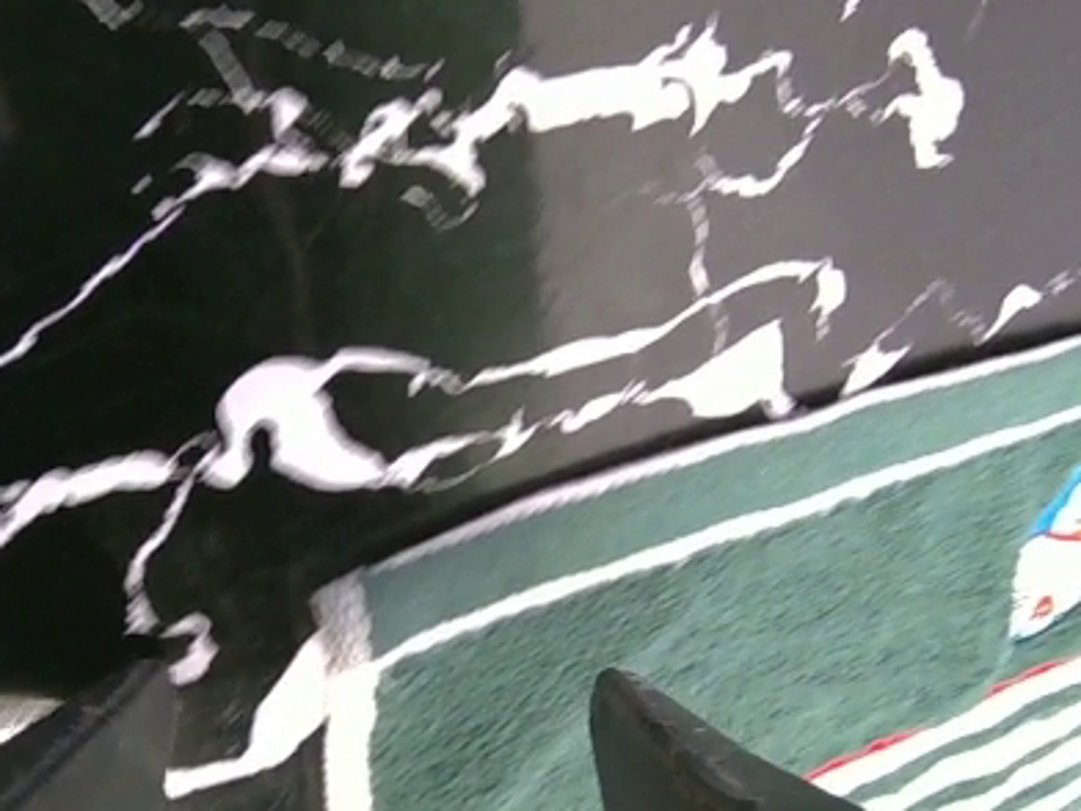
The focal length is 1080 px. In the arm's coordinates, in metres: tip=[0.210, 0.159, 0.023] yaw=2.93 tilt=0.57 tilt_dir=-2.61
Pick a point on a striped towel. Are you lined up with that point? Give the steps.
Striped towel: pixel (806, 577)
Going straight down, the gripper lands at: (332, 644)
Gap right in the image: about 0.096 m
Gap up in the image: about -0.009 m (measured in the arm's xy plane; from this camera angle, the point appears above the landing spot)
Image right, in the arm's axes = (cos(yaw), sin(yaw)) = (cos(2.93), sin(2.93)) = (-0.978, 0.210)
Image up, in the arm's axes = (-sin(yaw), cos(yaw)) = (-0.210, -0.978)
Move = gap right * image right + gap up * image up = 0.096 * (-0.978, 0.210) + (-0.009) * (-0.210, -0.978) = (-0.092, 0.029) m
Goal = tip + move = (0.210, 0.159) + (-0.092, 0.029) = (0.118, 0.188) m
Length of the move = sqrt((-0.092)^2 + 0.029^2) = 0.096 m
Lined up (within 0.02 m)? 0.096 >= 0.02, so no
